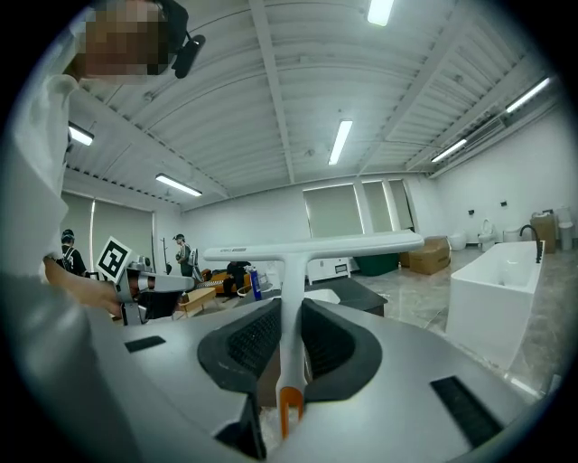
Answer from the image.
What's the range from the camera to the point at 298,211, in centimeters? ~374.3 cm
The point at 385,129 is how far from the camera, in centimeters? ~188.6 cm
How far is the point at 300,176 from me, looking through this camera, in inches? ~139.3 in
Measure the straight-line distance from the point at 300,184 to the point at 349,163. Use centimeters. ~146.4 cm
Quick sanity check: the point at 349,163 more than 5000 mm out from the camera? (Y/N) N
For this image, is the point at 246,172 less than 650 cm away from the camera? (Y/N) Y
